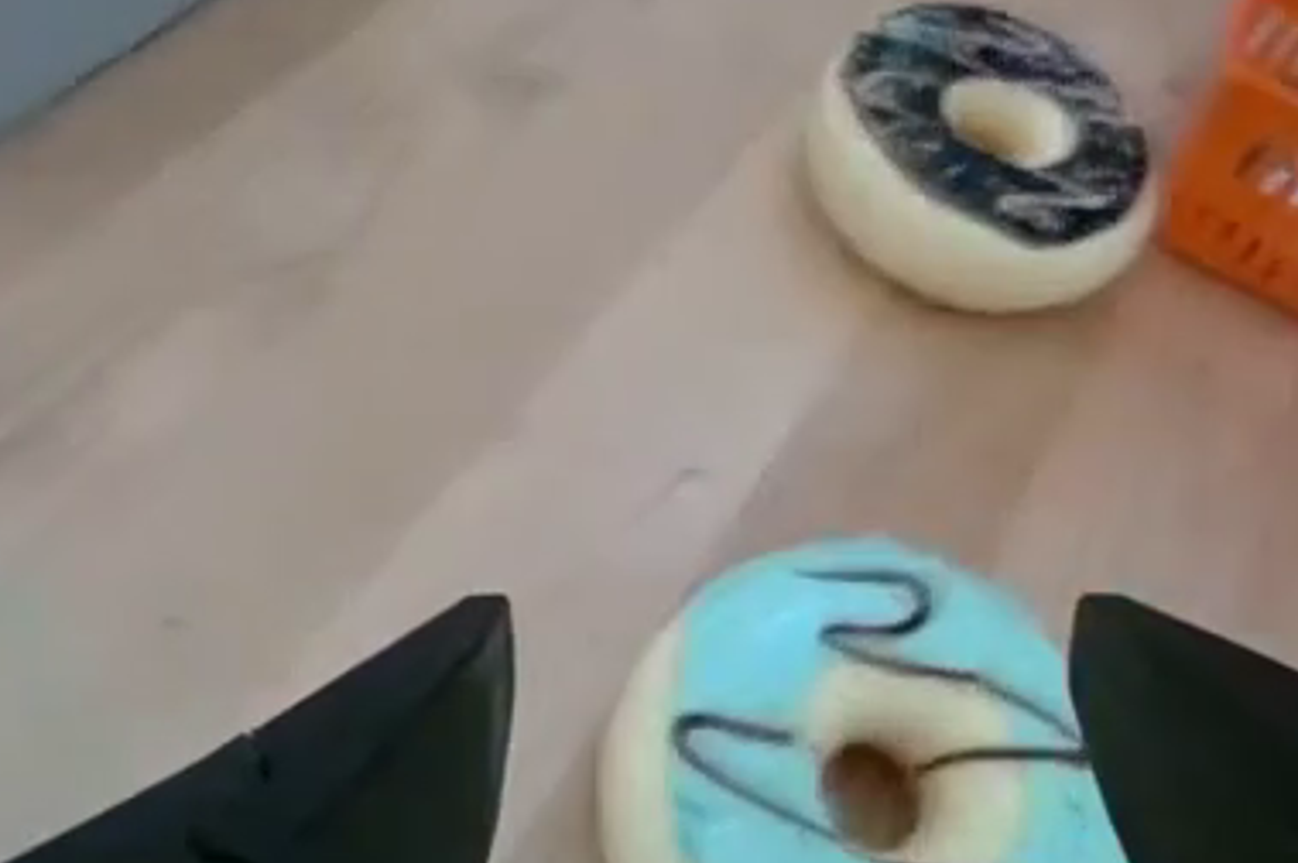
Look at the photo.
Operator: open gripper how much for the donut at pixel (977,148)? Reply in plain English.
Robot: Approximately 7.9 cm.
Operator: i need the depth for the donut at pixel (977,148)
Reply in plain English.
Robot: It's roughly 24.0 cm from the lens.
